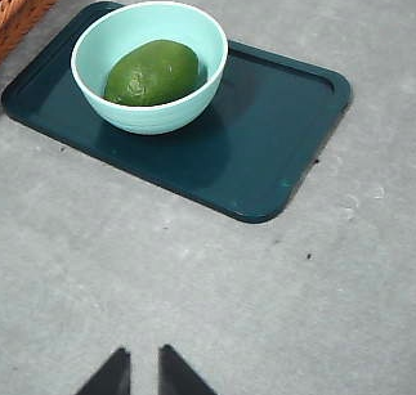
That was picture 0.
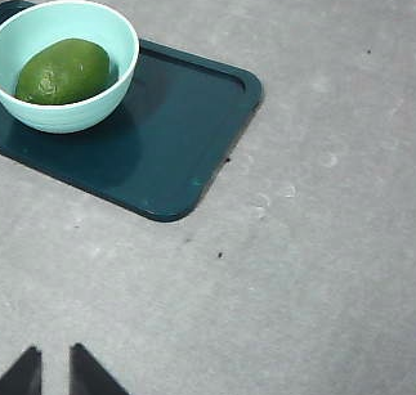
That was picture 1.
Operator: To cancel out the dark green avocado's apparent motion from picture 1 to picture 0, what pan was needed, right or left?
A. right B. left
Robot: A.
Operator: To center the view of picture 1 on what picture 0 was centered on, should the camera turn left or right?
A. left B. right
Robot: A.
